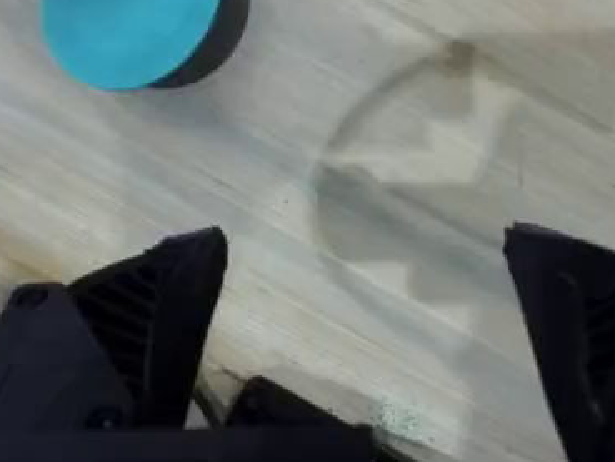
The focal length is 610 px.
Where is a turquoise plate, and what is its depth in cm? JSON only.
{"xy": [132, 4], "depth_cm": 33.3}
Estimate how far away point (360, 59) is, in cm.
35.0
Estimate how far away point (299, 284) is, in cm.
39.0
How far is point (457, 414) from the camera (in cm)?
39.7
